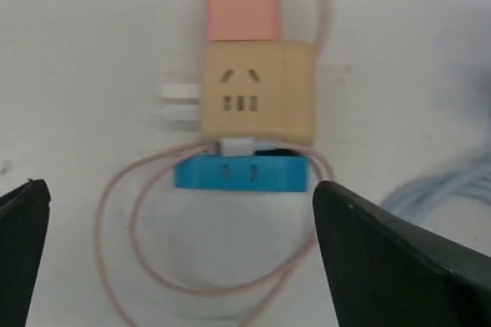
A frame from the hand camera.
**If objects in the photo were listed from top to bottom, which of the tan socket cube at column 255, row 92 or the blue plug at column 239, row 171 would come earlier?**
The tan socket cube

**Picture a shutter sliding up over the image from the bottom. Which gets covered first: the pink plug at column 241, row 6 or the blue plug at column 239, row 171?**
The blue plug

